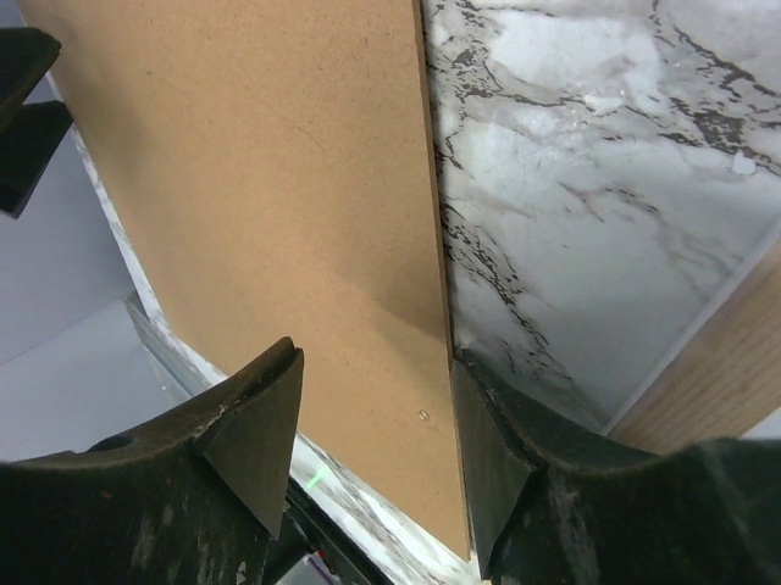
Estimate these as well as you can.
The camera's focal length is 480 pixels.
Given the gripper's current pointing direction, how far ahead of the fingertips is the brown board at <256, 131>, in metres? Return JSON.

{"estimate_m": 0.07}

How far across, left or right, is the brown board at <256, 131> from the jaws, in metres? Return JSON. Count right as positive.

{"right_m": -0.04}

